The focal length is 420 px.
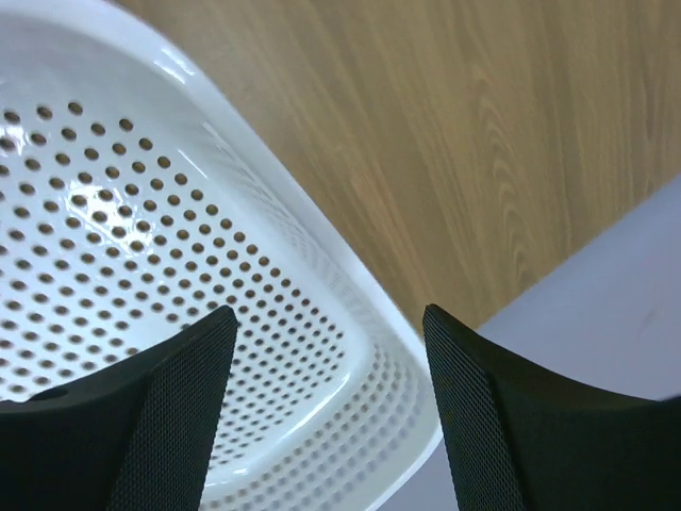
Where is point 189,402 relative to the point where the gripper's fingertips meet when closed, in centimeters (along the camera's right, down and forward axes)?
(-3.3, 1.7, -4.4)

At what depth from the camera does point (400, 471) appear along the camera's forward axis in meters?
0.289

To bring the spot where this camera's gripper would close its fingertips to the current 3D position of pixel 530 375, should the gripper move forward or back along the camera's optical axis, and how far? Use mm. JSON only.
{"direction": "back", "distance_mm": 66}

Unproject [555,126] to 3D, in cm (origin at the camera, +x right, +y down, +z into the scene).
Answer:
(16.7, -10.4, 32.7)

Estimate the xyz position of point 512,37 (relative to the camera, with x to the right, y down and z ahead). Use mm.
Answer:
(111, -144, 272)

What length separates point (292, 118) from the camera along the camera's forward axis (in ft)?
0.773

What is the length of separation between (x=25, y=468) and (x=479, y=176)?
31.3 centimetres

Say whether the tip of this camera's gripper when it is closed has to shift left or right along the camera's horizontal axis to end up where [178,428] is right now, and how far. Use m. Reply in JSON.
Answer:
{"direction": "left", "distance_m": 0.034}

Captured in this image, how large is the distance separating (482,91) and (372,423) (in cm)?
25.0

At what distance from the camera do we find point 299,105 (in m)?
0.234

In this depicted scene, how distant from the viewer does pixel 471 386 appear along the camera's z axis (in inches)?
3.73

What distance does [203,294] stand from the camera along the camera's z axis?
264 mm

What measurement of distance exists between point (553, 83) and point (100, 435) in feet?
1.134

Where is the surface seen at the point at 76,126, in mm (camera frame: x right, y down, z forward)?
(-124, -62, 194)

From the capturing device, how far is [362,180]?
0.275 metres

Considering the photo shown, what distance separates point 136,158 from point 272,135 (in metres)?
0.072

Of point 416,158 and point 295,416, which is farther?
point 295,416

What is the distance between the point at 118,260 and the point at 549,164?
326 mm

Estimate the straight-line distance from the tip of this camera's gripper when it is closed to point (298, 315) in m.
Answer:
0.163

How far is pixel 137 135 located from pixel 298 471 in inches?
10.42

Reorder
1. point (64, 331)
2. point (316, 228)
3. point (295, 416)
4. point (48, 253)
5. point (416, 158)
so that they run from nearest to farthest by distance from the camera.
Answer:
1. point (316, 228)
2. point (48, 253)
3. point (64, 331)
4. point (416, 158)
5. point (295, 416)

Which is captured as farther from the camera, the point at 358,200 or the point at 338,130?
the point at 358,200

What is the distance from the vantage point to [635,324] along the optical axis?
392 millimetres

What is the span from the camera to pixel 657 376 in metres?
0.358

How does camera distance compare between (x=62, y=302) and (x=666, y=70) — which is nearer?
(x=62, y=302)

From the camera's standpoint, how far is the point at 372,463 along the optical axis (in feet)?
0.990

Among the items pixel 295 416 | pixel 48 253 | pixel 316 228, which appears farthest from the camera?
pixel 295 416
